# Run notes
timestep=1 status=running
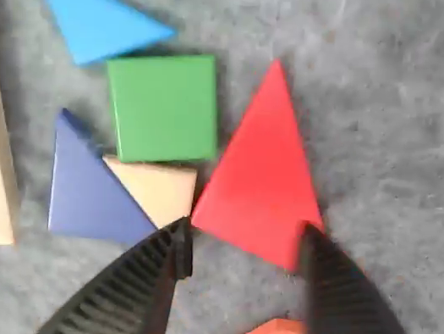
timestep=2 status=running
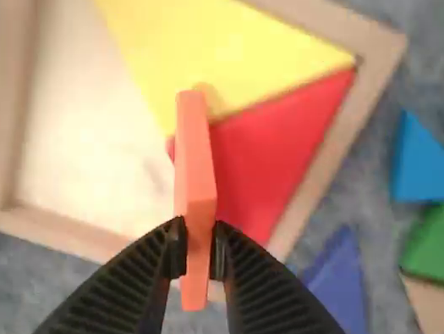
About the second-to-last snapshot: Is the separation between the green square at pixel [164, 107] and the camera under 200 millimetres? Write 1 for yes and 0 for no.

1

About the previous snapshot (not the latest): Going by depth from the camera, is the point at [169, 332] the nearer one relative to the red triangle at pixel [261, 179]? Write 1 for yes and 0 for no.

0

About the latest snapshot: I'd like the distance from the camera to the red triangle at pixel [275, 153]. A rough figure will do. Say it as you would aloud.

One hundred thirty-three millimetres

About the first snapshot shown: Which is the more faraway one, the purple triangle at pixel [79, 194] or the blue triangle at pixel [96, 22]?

The purple triangle

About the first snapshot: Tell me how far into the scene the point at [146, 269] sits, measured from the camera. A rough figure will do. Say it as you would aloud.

One hundred one millimetres

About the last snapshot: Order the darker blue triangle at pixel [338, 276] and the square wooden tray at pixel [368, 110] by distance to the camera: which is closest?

The square wooden tray

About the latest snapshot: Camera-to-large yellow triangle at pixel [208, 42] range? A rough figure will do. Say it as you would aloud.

One hundred nineteen millimetres

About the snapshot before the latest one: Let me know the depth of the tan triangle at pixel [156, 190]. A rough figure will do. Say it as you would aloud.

One hundred forty millimetres

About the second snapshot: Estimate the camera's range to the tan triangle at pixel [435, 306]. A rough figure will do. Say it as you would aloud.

One hundred seventy-one millimetres

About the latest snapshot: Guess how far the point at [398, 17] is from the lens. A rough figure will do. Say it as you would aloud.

One hundred twenty-four millimetres

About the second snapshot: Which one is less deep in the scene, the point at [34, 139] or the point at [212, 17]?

The point at [212, 17]

